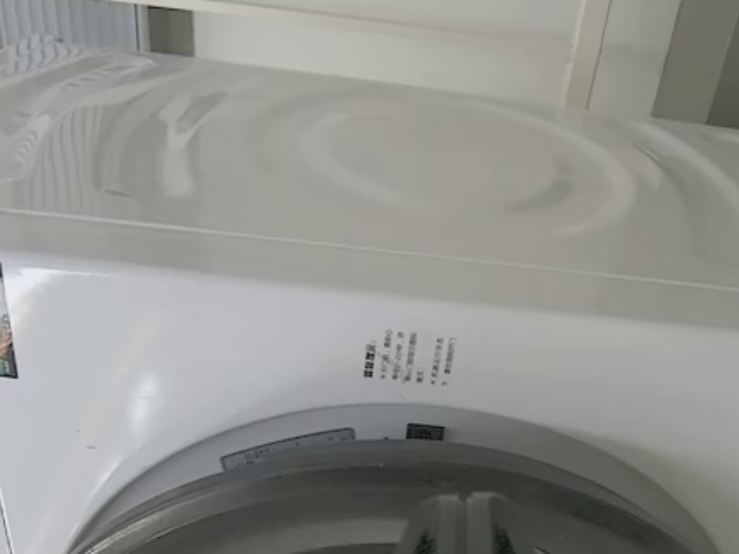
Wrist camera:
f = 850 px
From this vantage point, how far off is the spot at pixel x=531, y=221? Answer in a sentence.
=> It's about 54.8 cm away.
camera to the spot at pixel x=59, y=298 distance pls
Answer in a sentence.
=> I'd say 44.5 cm.
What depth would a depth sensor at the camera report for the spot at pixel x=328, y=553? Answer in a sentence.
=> The depth is 46.9 cm.
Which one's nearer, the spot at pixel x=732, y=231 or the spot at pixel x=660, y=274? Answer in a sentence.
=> That's the spot at pixel x=660, y=274.
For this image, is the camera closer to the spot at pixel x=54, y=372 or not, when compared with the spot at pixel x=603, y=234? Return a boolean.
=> True
